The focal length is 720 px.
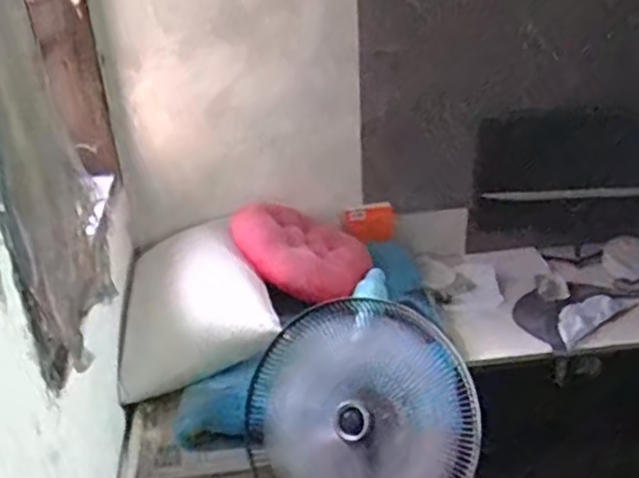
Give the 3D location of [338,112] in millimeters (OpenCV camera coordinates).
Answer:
(48, -321, 1834)

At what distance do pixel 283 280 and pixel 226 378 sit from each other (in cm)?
26.9

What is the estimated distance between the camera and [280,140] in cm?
187.7

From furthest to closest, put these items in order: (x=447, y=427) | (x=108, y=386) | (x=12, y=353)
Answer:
(x=108, y=386) > (x=447, y=427) > (x=12, y=353)

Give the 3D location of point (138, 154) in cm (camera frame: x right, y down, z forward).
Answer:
(-45.2, -21.1, 179.4)

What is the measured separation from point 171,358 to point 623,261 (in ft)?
3.59

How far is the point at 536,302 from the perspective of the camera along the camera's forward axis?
175.5 cm

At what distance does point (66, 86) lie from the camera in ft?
5.26

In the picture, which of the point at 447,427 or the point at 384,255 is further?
the point at 384,255

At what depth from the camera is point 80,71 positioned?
1606 millimetres

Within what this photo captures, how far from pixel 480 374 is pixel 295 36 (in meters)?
0.94

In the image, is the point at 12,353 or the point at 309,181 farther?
the point at 309,181

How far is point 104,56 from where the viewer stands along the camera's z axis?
1669 millimetres

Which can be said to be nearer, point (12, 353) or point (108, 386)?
point (12, 353)

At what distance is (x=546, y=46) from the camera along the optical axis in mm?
1405

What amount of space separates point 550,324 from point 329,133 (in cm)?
72.1

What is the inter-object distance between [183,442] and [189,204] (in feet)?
2.21

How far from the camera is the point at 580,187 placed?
1.78 m

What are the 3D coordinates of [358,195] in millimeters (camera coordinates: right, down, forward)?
(104, -117, 1952)

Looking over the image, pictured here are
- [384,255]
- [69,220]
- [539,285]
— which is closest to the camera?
[69,220]

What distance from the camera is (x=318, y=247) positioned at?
1.79 metres

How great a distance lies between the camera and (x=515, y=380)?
1.74 metres

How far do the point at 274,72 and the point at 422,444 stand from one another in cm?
98.1
